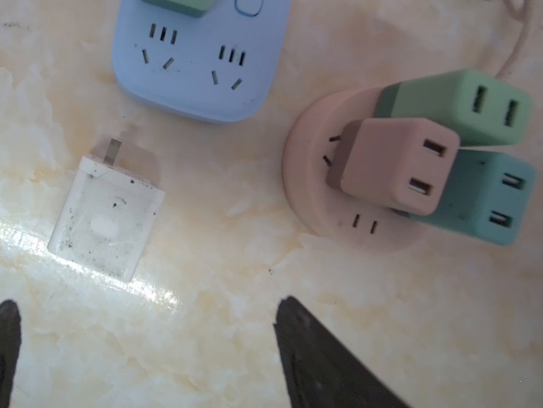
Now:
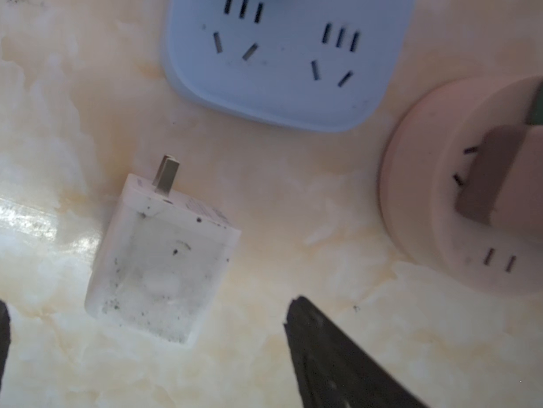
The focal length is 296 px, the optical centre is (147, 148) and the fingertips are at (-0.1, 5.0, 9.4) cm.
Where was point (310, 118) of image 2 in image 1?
[212, 111]
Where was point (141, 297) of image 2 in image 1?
[88, 238]
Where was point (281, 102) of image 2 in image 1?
[191, 99]
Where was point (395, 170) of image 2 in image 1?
[290, 157]
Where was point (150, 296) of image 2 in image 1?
[95, 238]
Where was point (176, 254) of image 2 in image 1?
[115, 206]
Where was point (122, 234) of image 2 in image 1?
[76, 191]
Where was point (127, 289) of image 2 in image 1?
[78, 232]
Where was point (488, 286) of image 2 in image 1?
[358, 245]
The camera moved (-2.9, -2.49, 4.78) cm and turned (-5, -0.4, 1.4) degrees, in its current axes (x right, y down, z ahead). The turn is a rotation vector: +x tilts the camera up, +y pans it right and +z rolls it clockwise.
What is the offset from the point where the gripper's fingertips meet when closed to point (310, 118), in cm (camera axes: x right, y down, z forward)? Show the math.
Same point in image 1: (212, 111)
Lens distortion: small
With the camera's turn undone = (212, 111) rotated by (5, 0.4, -1.4) degrees = (214, 83)
Parallax in x = 214 − 310 = -96 px
Pixels from centre = 214 − 147 = 67 px
Depth = (focal length × move right − pixels from centre × move ahead) ÷ parallax = (296 × (-2.9) − 67 × 4.78) ÷ (-96) = (-858.4 − 320.26) ÷ (-96) = -1178.66 ÷ (-96) = 12.3 cm
Right of the camera = (x − centre x) × depth ÷ focal length = (310 − 147) × 12.3 ÷ 296 = 6.8 cm
Down from the camera = (y − centre y) × depth ÷ focal length = (118 − 148) × 12.3 ÷ 296 = -1.2 cm
Offset = (right, down, depth) − fingertips = (6.8, -1.2, 12.3) − (-0.1, 5.0, 9.4) = (6.9, -6.2, 2.9) cm
If I closed now, would that point be between the fingertips? no
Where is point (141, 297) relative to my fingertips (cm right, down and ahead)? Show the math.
Same point in image 1: (88, 238)
Lens distortion: small
With the camera's turn undone = (88, 238) rotated by (5, 0.4, -1.4) degrees = (93, 212)
Parallax in y = 212 − 297 = -85 px
Pixels from centre = 212 − 148 = 64 px
Depth = (focal length × move down − pixels from centre × move ahead) ÷ parallax = (296 × (-2.49) − 64 × 4.78) ÷ (-85) = (-737.04 − 305.92) ÷ (-85) = -1042.96 ÷ (-85) = 12.3 cm
Right of the camera ≈ -0.2 cm
Down from the camera ≈ 5.7 cm
Offset = (right, down, depth) − fingertips = (-0.2, 5.7, 12.3) − (-0.1, 5.0, 9.4) = (-0.1, 0.7, 2.9) cm
If I closed now, would that point be between the fingertips? no
